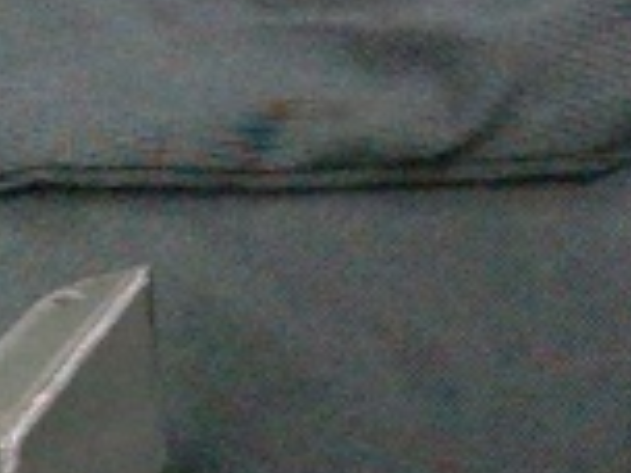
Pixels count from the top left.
**Give me the range from the camera to the spot at pixel (43, 201).**
~129 mm

**How far is the spot at pixel (496, 363) from me, looking through this camera?**
~108 mm

**Less than 81 mm between the lens and the spot at pixel (321, 205)? (Y/N)**
N

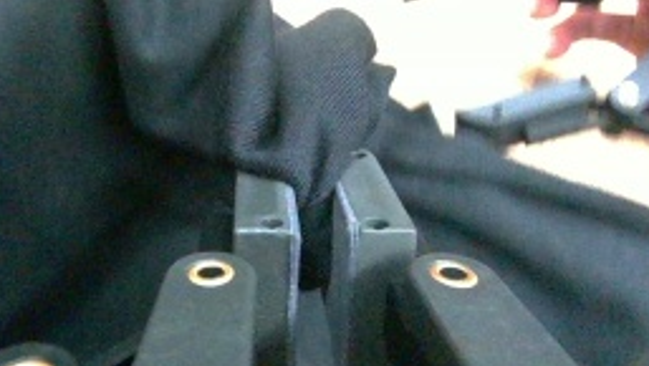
**Give me the range from the camera to the spot at pixel (102, 230).**
~155 mm

**How far is the spot at pixel (491, 3) from me, looking through this camera?**
~307 mm

**Less than 700 mm between the lens and the spot at pixel (574, 29)? (Y/N)**
Y

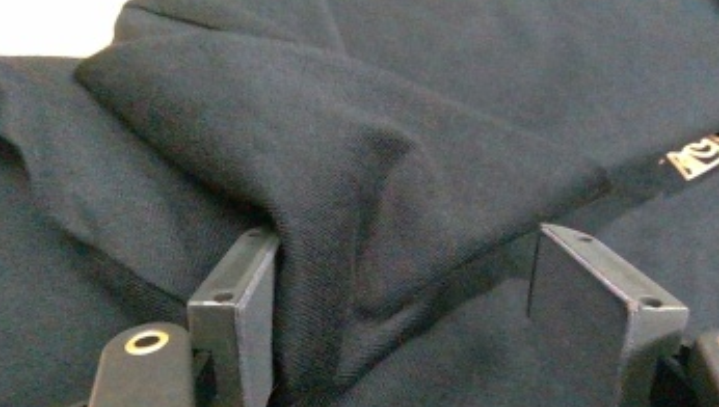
**Give me the range from the camera to the spot at pixel (123, 50).**
~116 mm

**How far is the spot at pixel (337, 308) from me, looking through this camera?**
~92 mm

**Less than 300 mm between the lens and the spot at pixel (169, 40)? (Y/N)**
Y

